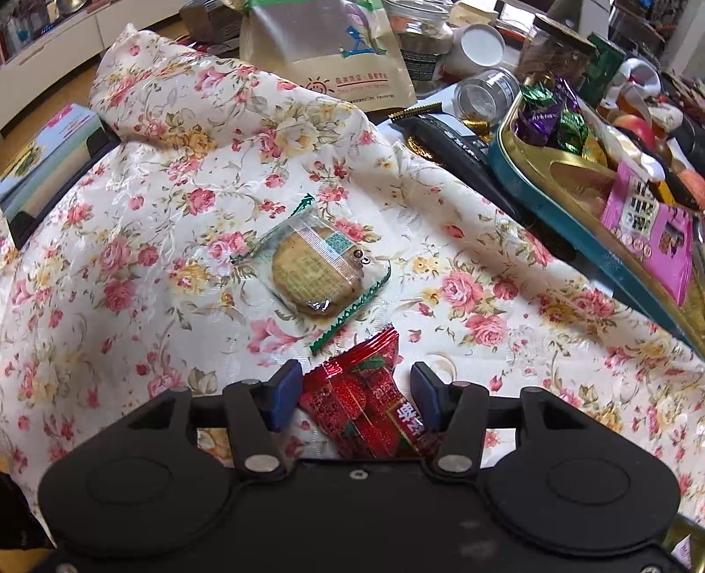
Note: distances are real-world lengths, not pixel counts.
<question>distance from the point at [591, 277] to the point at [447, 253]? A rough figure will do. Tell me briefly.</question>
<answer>I'd say 12 centimeters.</answer>
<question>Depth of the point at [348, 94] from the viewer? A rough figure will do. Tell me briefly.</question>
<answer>About 22 centimeters from the camera.</answer>
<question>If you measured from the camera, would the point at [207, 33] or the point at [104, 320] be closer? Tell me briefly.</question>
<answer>It's the point at [104, 320].</answer>
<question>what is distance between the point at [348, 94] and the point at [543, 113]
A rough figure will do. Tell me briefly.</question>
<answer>The distance is about 15 centimeters.</answer>
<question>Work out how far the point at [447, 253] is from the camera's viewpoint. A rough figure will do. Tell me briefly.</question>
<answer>About 21 centimeters from the camera.</answer>
